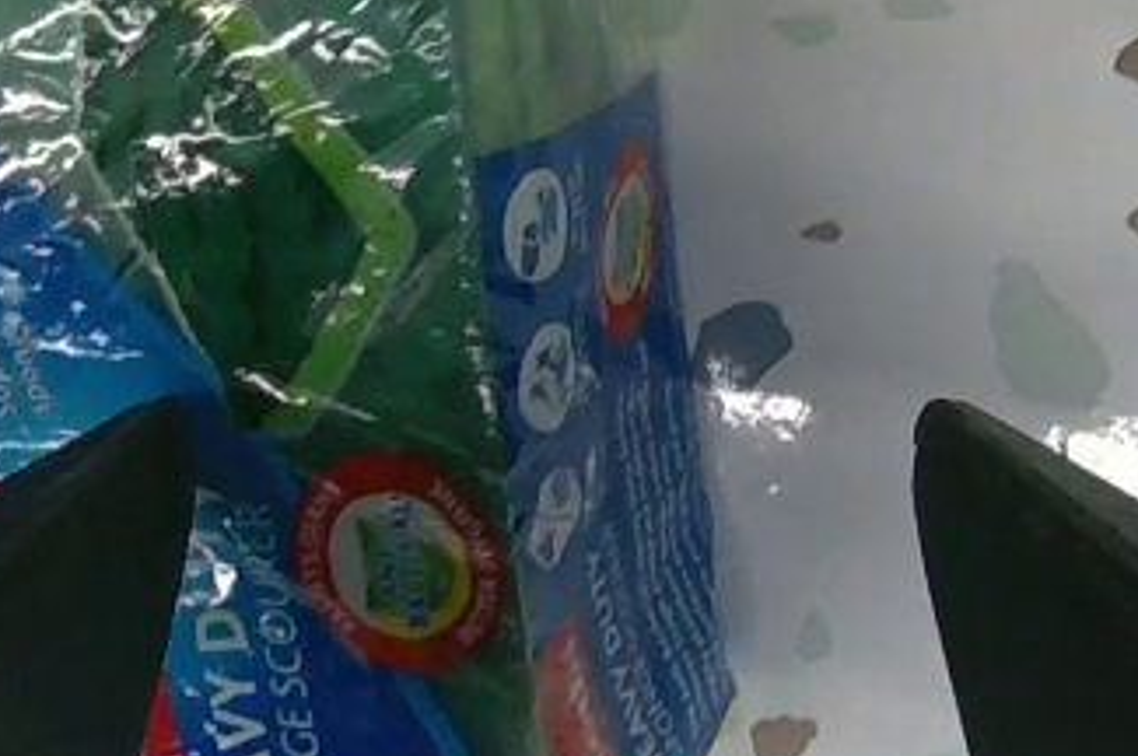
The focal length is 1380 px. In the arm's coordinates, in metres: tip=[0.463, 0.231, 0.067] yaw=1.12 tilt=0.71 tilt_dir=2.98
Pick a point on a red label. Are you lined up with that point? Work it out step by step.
Red label: pixel (579, 736)
Going straight down, the gripper lands at: (550, 435)
Offset right in the picture: about 0.003 m
Offset up in the picture: about -0.036 m
Picture right, in the arm's axes = (cos(yaw), sin(yaw)) = (cos(1.12), sin(1.12)) = (0.436, 0.900)
Picture up, in the arm's axes = (-sin(yaw), cos(yaw)) = (-0.900, 0.436)
Move = offset right * picture right + offset up * picture up = 0.003 * (0.436, 0.900) + (-0.036) * (-0.900, 0.436) = (0.034, -0.013) m
Goal = tip + move = (0.463, 0.231) + (0.034, -0.013) = (0.497, 0.218) m
Length of the move = sqrt(0.034^2 + (-0.013)^2) = 0.036 m
Lined up (within 0.02 m)? 0.036 >= 0.02, so no
